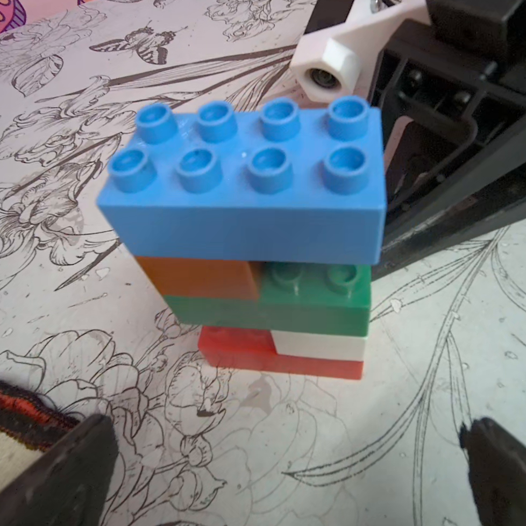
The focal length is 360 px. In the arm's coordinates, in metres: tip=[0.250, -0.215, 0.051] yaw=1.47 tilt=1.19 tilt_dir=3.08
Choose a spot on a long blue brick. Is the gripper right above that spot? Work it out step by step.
Long blue brick: at (246, 206)
Where the gripper would land: (305, 473)
Gap right in the image ≈ -0.005 m
Gap up in the image ≈ 0.029 m
Image right, in the arm's axes = (cos(yaw), sin(yaw)) = (cos(1.47), sin(1.47)) = (0.101, 0.995)
Image up, in the arm's axes = (-sin(yaw), cos(yaw)) = (-0.995, 0.101)
Move = gap right × image right + gap up × image up = -0.005 × (0.101, 0.995) + 0.029 × (-0.995, 0.101) = (-0.029, -0.002) m
Goal = tip + move = (0.250, -0.215) + (-0.029, -0.002) = (0.221, -0.217) m
Length of the move = √((-0.029)² + (-0.002)²) = 0.029 m
Lined up (within 0.02 m)? 0.029 ≥ 0.02, so no
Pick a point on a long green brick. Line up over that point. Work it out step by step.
Long green brick: at (295, 306)
Where the gripper would land: (305, 473)
Gap right in the image ≈ 0.001 m
Gap up in the image ≈ 0.029 m
Image right, in the arm's axes = (cos(yaw), sin(yaw)) = (cos(1.47), sin(1.47)) = (0.101, 0.995)
Image up, in the arm's axes = (-sin(yaw), cos(yaw)) = (-0.995, 0.101)
Move = gap right × image right + gap up × image up = 0.001 × (0.101, 0.995) + 0.029 × (-0.995, 0.101) = (-0.029, 0.004) m
Goal = tip + move = (0.250, -0.215) + (-0.029, 0.004) = (0.221, -0.211) m
Length of the move = √((-0.029)² + 0.004²) = 0.029 m
Lined up before moving (within 0.02 m)? 0.029 ≥ 0.02, so no
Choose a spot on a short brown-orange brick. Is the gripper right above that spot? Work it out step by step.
Short brown-orange brick: at (199, 276)
Where the gripper would land: (305, 473)
Gap right in the image ≈ -0.024 m
Gap up in the image ≈ 0.032 m
Image right, in the arm's axes = (cos(yaw), sin(yaw)) = (cos(1.47), sin(1.47)) = (0.101, 0.995)
Image up, in the arm's axes = (-sin(yaw), cos(yaw)) = (-0.995, 0.101)
Move = gap right × image right + gap up × image up = -0.024 × (0.101, 0.995) + 0.032 × (-0.995, 0.101) = (-0.034, -0.021) m
Goal = tip + move = (0.250, -0.215) + (-0.034, -0.021) = (0.216, -0.236) m
Length of the move = √((-0.034)² + (-0.021)²) = 0.040 m
Lined up (within 0.02 m)? 0.040 ≥ 0.02, so no
